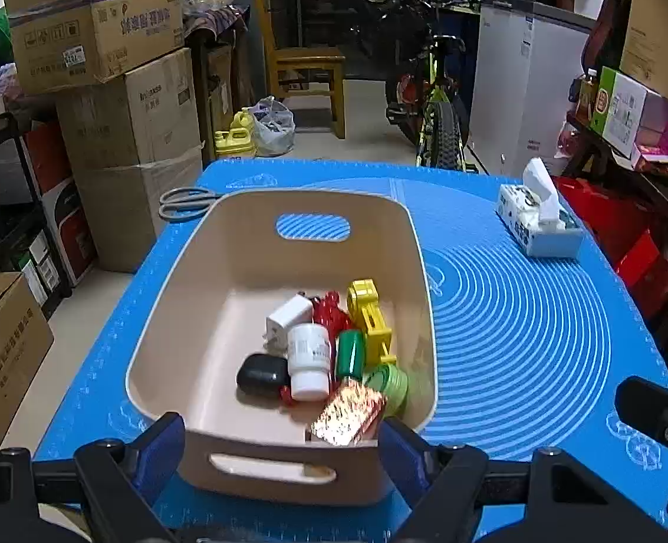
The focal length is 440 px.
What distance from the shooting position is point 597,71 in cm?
118.8

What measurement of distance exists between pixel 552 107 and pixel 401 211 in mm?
1421

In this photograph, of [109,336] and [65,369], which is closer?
[109,336]

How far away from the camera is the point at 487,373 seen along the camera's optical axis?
430 mm

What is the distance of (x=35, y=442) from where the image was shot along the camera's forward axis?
0.781 m

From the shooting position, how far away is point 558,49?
134.3 cm

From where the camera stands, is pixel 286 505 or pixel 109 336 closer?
pixel 286 505

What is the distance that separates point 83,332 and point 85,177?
451 mm

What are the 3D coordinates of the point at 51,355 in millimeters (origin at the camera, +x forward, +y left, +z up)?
(1002, 764, -216)

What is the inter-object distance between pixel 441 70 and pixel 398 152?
809 mm

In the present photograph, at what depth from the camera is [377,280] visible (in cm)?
51.0

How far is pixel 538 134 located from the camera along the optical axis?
1565 mm

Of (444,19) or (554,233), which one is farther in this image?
(444,19)

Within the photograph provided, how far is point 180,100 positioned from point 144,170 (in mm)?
293

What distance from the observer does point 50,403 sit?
34.47 inches

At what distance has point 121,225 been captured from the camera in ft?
3.941

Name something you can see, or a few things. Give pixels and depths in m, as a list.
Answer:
- floor (371, 119): 2.526 m
- mat (530, 334): 0.478 m
- basket (188, 310): 0.384 m

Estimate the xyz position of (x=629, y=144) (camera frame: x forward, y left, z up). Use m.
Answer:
(1.000, -0.837, 0.375)
